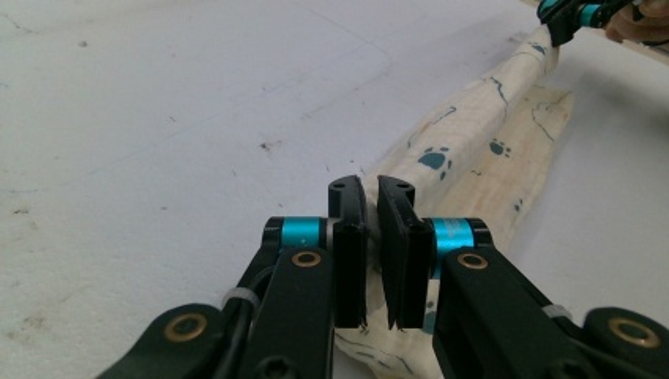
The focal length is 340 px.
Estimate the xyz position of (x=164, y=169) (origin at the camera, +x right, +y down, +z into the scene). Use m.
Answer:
(-0.088, -0.010, 0.177)

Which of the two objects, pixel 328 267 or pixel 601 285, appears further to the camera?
pixel 601 285

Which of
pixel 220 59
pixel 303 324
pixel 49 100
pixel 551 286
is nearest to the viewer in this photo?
pixel 303 324

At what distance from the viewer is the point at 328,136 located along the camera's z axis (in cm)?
21.8

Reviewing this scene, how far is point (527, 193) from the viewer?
0.212m

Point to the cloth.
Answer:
[474, 133]

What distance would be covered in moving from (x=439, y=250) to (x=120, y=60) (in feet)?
0.813

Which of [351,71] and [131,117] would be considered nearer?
[131,117]

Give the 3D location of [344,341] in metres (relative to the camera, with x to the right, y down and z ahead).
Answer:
(0.003, 0.051, 0.114)

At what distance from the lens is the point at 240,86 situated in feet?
0.772

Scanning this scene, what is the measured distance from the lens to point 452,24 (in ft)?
1.250

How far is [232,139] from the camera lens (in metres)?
0.200

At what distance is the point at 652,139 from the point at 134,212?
15.50 inches

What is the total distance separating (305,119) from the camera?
224mm

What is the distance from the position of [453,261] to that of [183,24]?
29.2cm

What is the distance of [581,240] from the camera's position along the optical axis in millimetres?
200

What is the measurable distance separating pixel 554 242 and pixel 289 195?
0.152 meters

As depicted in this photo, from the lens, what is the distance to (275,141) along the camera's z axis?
206mm
